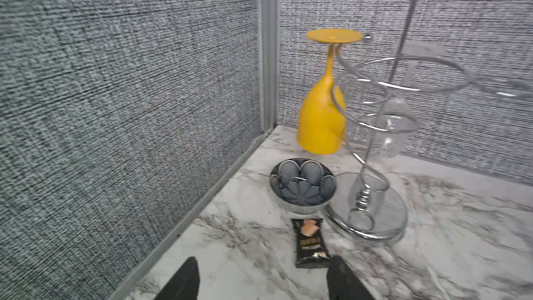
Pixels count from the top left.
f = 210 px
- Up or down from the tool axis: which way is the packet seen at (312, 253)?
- Down
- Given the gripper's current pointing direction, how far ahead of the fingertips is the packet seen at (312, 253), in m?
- Roughly 0.144 m
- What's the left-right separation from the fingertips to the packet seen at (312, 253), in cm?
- Right by 7.9 cm
